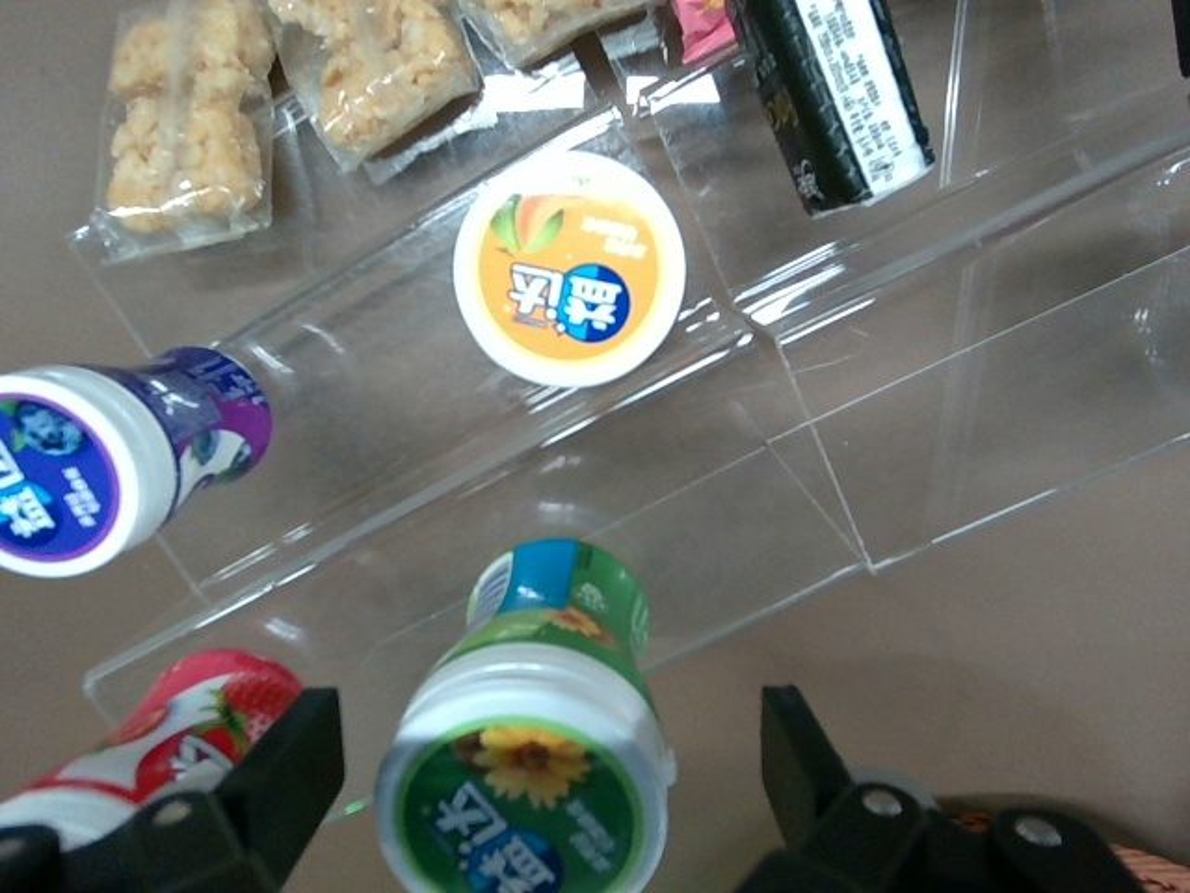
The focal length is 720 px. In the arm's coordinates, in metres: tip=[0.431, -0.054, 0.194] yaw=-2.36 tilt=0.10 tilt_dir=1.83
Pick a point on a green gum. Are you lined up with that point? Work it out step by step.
Green gum: at (525, 795)
Spot straight below the gripper: (558, 693)
Gap right in the picture ≈ -0.004 m
Gap up in the picture ≈ -0.004 m
Picture right, in the arm's axes = (cos(yaw), sin(yaw)) = (cos(-2.36), sin(-2.36)) = (-0.710, -0.704)
Picture up, in the arm's axes = (-sin(yaw), cos(yaw)) = (0.704, -0.710)
Move = gap right × picture right + gap up × picture up = -0.004 × (-0.710, -0.704) + (-0.004) × (0.704, -0.710) = (0.000, 0.006) m
New position = tip + move = (0.431, -0.054) + (0.000, 0.006) = (0.431, -0.048) m
Length of the move = √(0.000² + 0.006²) = 0.006 m
Lined up (within 0.02 m)? 0.006 < 0.02, so yes
